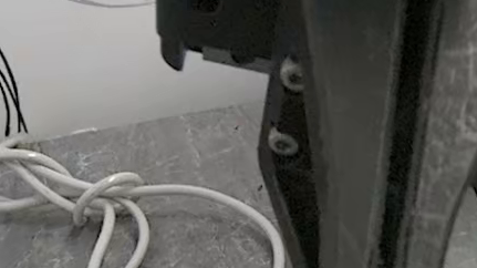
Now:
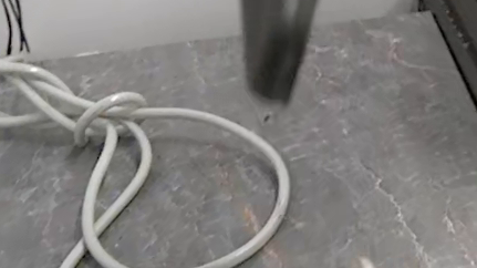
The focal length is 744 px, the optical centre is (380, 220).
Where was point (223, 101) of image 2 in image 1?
[216, 173]
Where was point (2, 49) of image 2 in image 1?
[1, 132]
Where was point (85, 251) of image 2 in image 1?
out of view
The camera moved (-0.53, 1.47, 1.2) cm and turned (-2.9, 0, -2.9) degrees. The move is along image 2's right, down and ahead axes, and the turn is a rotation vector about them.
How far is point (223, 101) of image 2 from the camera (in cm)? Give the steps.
In image 1: (216, 173)
Lens distortion: small, but non-square pixels can throw off triangulation
Estimated depth: about 56.7 cm
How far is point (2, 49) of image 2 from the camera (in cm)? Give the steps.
In image 1: (1, 132)
Lens distortion: small, but non-square pixels can throw off triangulation
Estimated depth: about 68.8 cm
